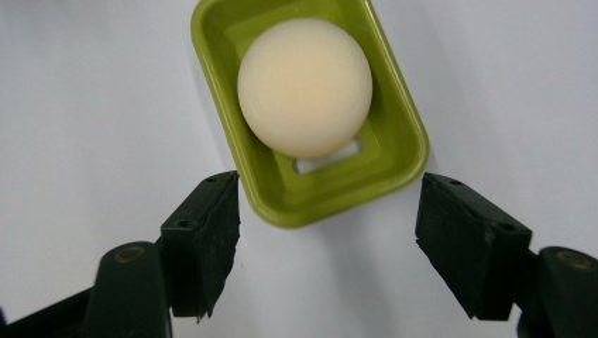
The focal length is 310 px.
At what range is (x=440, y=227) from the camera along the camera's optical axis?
0.086 metres

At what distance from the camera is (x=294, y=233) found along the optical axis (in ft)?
0.596

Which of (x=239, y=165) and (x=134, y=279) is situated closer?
(x=134, y=279)

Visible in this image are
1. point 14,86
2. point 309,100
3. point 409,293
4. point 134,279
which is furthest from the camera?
point 14,86

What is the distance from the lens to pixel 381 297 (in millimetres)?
176

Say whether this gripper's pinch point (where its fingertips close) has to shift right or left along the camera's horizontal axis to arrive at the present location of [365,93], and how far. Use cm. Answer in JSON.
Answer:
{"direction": "right", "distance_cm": 2.2}

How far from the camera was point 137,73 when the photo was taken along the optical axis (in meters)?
0.196

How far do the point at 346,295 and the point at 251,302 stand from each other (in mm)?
55

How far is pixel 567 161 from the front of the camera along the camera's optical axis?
0.594 feet

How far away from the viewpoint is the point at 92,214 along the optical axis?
0.616 feet

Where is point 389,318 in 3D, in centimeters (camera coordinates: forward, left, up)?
(17.5, -5.2, -8.6)

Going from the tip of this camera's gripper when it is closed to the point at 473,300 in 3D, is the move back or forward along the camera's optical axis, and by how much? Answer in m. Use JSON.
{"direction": "back", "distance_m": 0.039}

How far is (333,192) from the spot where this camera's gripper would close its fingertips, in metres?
0.049

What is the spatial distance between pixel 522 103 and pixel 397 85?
9.4 centimetres

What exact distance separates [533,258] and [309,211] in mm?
93

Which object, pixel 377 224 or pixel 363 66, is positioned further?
pixel 377 224

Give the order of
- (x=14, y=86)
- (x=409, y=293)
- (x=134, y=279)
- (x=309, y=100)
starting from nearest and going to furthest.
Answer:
(x=134, y=279), (x=309, y=100), (x=409, y=293), (x=14, y=86)

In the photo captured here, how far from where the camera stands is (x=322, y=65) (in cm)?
14.0

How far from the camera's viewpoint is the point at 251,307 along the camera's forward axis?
0.179m

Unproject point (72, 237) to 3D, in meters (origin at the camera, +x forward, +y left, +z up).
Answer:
(0.187, 0.139, -0.042)

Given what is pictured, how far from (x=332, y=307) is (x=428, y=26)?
0.183 metres

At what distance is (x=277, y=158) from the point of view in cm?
17.4

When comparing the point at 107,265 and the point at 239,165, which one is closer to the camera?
the point at 107,265

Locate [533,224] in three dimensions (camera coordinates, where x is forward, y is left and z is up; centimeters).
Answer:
(17.8, -13.8, -3.3)

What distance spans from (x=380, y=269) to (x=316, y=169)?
6.9 cm

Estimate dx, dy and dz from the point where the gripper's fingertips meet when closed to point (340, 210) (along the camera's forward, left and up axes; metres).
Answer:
(0.035, -0.011, -0.014)
